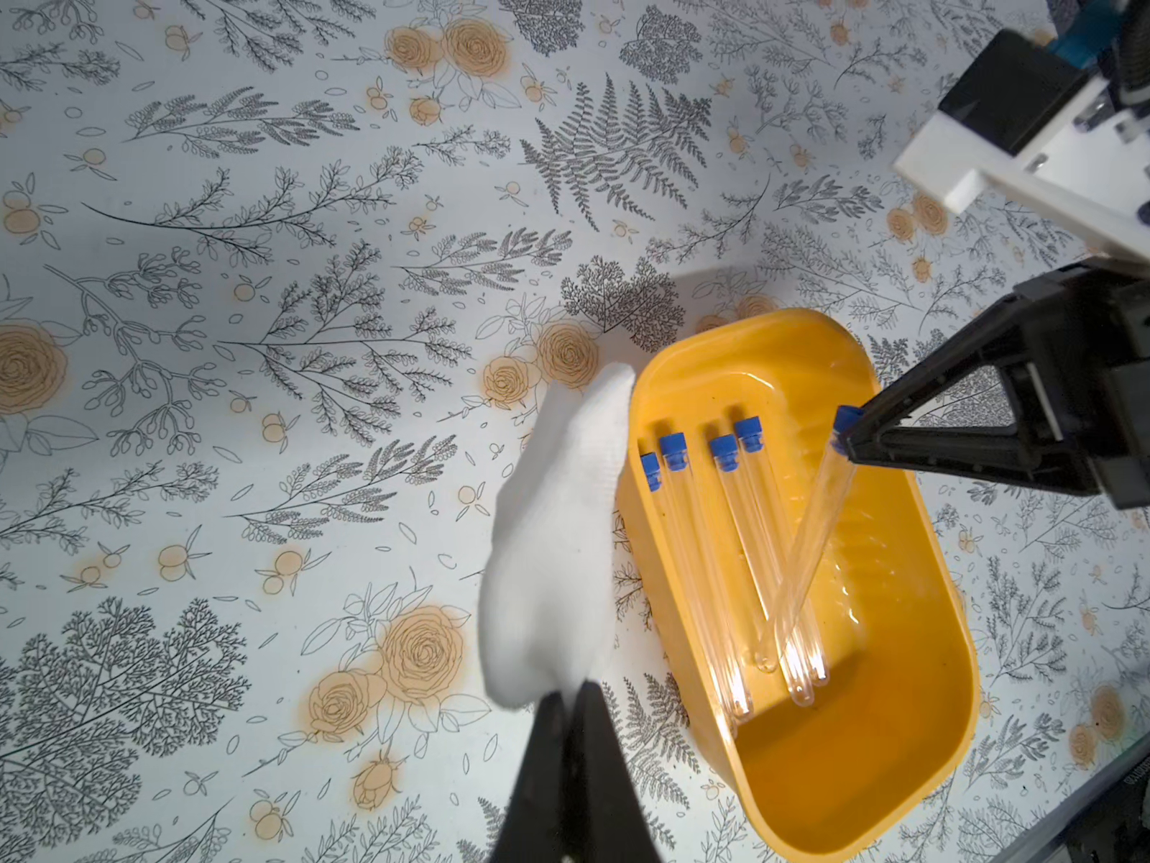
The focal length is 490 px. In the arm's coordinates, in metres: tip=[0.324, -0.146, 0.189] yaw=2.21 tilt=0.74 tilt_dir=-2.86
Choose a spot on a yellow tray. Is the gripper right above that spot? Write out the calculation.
Yellow tray: at (828, 768)
Where the gripper would land: (465, 603)
Error right in the picture ≈ 0.199 m
Error up in the picture ≈ -0.087 m
Picture right, in the arm's axes = (cos(yaw), sin(yaw)) = (cos(2.21), sin(2.21)) = (-0.597, 0.803)
Picture up, in the arm's axes = (-sin(yaw), cos(yaw)) = (-0.803, -0.597)
Move = error right · picture right + error up · picture up = 0.199 · (-0.597, 0.803) + (-0.087) · (-0.803, -0.597) = (-0.049, 0.212) m
Goal = tip + move = (0.324, -0.146) + (-0.049, 0.212) = (0.275, 0.066) m
Length of the move = √((-0.049)² + 0.212²) = 0.218 m
Lined up (within 0.02 m)? 0.218 ≥ 0.02, so no
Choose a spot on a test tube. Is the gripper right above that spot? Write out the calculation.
Test tube: at (785, 621)
Where the gripper would land: (465, 603)
Error right in the picture ≈ 0.195 m
Error up in the picture ≈ -0.016 m
Picture right, in the arm's axes = (cos(yaw), sin(yaw)) = (cos(2.21), sin(2.21)) = (-0.597, 0.803)
Picture up, in the arm's axes = (-sin(yaw), cos(yaw)) = (-0.803, -0.597)
Move = error right · picture right + error up · picture up = 0.195 · (-0.597, 0.803) + (-0.016) · (-0.803, -0.597) = (-0.104, 0.166) m
Goal = tip + move = (0.324, -0.146) + (-0.104, 0.166) = (0.220, 0.020) m
Length of the move = √((-0.104)² + 0.166²) = 0.196 m
Lined up (within 0.02 m)? 0.196 ≥ 0.02, so no
